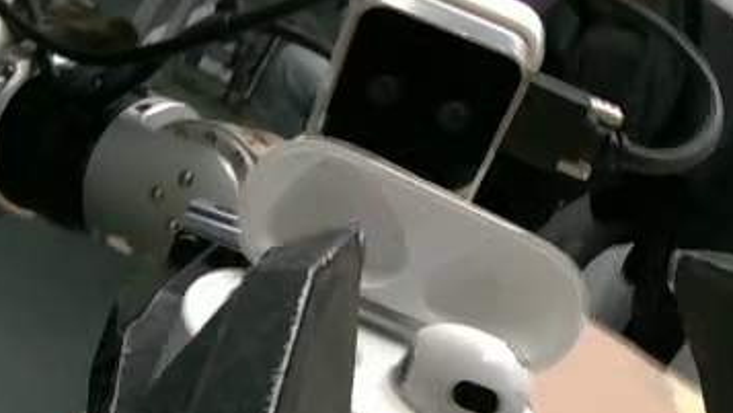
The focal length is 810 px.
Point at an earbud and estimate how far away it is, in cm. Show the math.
Pixel: (477, 368)
Edges: (407, 361), (523, 406)
Span in the image = √((523 - 407)² + (406 - 361)²) = 124 px
Real span ≈ 2.2 cm
Depth = focal length · real span / span in the image = 810 · 2.2 / 124 = 14.4 cm
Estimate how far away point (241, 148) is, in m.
0.275
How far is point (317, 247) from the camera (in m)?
0.088
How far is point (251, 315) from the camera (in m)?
0.073
